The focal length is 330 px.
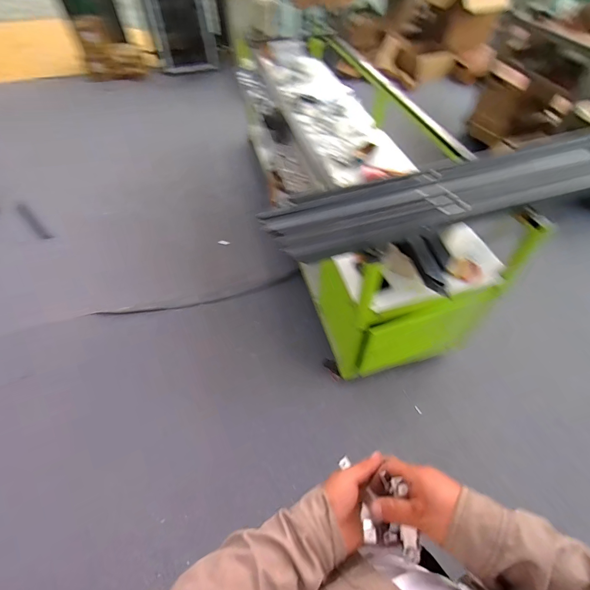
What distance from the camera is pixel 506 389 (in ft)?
5.270

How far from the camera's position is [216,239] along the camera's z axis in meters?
2.310

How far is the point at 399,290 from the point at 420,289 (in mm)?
77

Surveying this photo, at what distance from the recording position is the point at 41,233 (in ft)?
7.032

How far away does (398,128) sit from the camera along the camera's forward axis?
5.482ft

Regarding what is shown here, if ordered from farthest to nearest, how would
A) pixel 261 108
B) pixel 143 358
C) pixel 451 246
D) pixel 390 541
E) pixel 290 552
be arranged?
pixel 143 358
pixel 261 108
pixel 451 246
pixel 390 541
pixel 290 552

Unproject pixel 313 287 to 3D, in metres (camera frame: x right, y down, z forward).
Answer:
(0.104, -0.042, 1.823)

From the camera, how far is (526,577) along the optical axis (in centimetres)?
32.7

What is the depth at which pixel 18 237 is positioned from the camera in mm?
2065

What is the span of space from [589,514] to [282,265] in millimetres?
1880

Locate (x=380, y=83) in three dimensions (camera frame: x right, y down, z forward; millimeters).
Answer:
(427, -1051, 1656)

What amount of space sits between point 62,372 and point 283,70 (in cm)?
223.5

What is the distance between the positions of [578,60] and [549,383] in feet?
5.685

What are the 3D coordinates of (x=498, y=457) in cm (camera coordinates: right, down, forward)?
(87.8, 70.3, 143.7)

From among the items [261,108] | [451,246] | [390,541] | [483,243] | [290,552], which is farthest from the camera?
[261,108]

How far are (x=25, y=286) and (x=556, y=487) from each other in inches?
123.42

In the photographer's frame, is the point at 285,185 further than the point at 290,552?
Yes

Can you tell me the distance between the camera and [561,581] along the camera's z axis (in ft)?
1.045

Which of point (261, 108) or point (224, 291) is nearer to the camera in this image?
point (261, 108)

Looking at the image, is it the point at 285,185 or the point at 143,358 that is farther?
the point at 143,358

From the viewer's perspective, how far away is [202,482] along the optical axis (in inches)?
52.69

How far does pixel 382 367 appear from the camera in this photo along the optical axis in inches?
53.09

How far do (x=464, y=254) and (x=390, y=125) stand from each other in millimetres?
824
